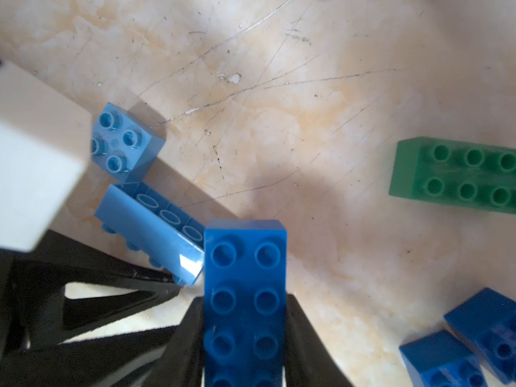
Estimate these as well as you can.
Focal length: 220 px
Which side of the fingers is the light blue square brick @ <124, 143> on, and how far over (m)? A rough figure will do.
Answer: 0.07 m to the left.
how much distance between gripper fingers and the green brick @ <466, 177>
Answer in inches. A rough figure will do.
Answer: 5 in in a straight line.
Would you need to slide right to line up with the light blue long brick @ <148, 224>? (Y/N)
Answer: N
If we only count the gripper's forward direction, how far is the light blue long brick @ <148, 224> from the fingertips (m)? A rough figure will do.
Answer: Approximately 0.03 m.
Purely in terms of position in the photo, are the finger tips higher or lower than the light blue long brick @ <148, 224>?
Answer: The finger tips are lower in the photo.
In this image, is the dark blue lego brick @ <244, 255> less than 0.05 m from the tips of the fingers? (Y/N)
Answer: Y
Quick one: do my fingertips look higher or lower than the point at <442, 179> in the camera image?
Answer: The fingertips are lower in the camera image.
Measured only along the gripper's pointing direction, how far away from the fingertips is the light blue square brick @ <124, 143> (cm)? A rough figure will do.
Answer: Roughly 6 cm ahead of the tips.
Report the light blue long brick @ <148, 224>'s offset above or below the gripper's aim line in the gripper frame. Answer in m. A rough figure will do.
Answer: Go 0.02 m up.
